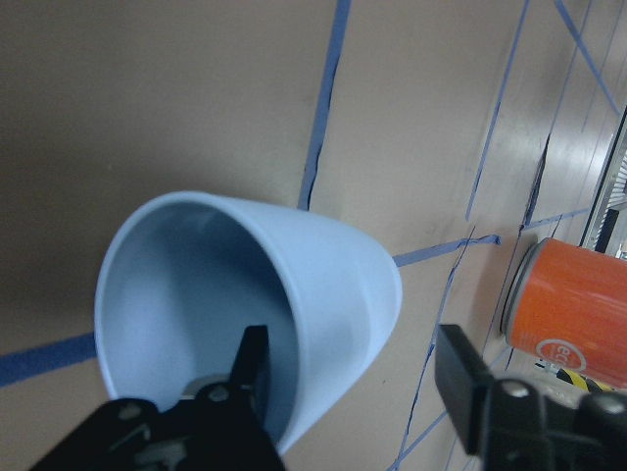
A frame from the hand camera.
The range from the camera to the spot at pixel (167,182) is sixteen centimetres.
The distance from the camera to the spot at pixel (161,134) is fifteen centimetres.
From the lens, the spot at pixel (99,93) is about thirteen centimetres away.
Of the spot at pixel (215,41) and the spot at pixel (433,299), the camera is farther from the spot at pixel (433,299).
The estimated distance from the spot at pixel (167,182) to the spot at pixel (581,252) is sixty-seven centimetres.
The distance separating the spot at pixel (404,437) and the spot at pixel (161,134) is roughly forty-three centimetres.
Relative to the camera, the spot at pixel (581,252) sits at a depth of sixty-seven centimetres.
